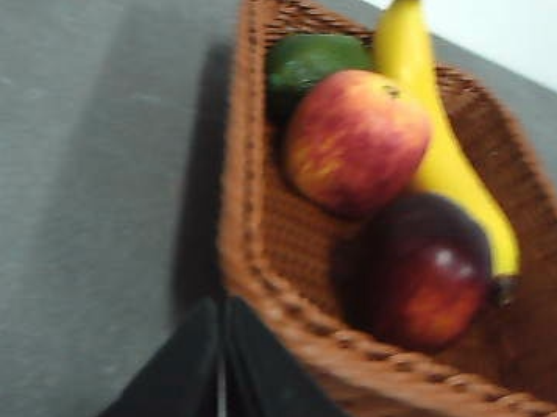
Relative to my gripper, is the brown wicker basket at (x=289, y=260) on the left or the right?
right
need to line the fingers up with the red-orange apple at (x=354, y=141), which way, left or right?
right
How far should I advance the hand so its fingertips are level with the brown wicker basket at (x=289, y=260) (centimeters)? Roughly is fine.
18
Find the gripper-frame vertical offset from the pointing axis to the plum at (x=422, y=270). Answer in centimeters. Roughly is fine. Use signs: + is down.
7
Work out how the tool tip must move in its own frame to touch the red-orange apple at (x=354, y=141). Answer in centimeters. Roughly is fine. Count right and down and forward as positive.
[6, 4, 21]
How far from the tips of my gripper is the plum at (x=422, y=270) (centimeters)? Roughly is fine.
18
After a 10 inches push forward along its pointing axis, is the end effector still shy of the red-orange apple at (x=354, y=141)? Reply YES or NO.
NO
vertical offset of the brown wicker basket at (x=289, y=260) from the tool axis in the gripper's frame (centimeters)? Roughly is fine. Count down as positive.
9
